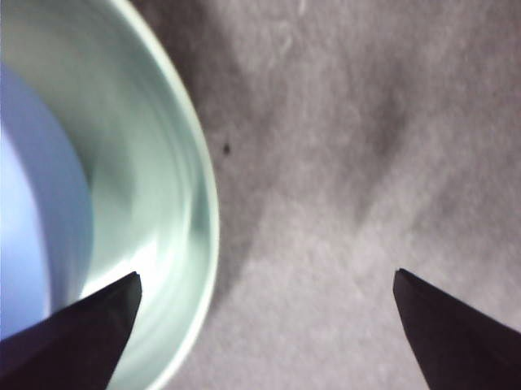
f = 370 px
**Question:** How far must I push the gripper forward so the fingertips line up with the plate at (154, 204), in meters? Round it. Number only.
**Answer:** 0.04

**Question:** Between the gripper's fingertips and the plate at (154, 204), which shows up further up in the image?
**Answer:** the plate at (154, 204)

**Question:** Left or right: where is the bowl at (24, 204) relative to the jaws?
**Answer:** left

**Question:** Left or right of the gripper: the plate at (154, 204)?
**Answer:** left

